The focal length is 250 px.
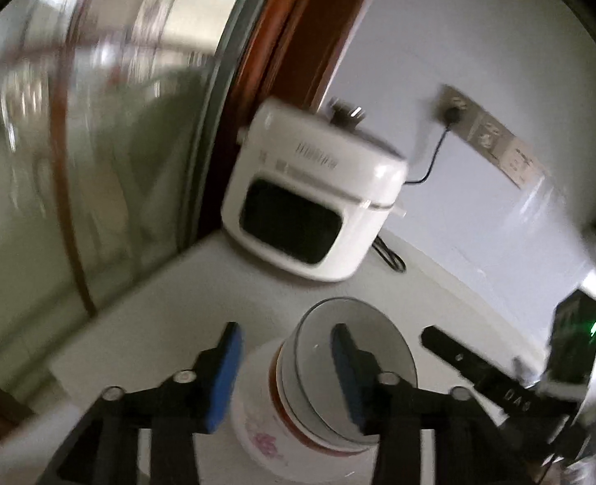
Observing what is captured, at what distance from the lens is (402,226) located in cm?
56.5

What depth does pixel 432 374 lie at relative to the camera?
0.31 m

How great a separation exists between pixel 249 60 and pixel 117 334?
0.54 metres

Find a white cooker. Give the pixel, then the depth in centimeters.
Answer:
(314, 197), 31.5 centimeters

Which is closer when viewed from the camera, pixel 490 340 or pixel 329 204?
pixel 329 204

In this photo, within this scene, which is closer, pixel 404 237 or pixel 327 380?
pixel 327 380

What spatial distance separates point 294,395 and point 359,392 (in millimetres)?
86

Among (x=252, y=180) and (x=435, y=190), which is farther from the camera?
(x=435, y=190)

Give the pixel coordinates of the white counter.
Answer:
[158,308]

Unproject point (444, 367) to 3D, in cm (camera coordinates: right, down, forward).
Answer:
(24.4, 19.9, 32.9)

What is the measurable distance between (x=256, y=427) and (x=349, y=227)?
0.26m

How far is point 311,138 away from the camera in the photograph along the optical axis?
0.955 ft

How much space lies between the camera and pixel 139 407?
62 mm

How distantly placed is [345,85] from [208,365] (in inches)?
24.19

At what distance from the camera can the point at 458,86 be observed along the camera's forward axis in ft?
1.28

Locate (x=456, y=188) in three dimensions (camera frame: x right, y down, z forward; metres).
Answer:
(0.354, -0.125, 0.483)

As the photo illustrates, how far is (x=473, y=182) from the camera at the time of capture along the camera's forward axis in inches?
18.00

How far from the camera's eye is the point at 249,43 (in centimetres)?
40.2

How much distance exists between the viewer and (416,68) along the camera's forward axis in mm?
420
